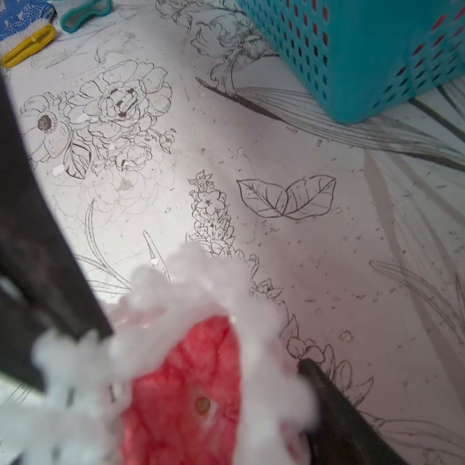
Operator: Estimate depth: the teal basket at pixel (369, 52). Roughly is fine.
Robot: roughly 13 centimetres
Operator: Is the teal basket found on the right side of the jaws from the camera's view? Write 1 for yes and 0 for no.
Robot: 1
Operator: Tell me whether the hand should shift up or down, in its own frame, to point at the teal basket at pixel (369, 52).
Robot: up
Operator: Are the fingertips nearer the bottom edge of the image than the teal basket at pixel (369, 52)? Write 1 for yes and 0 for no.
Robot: 1
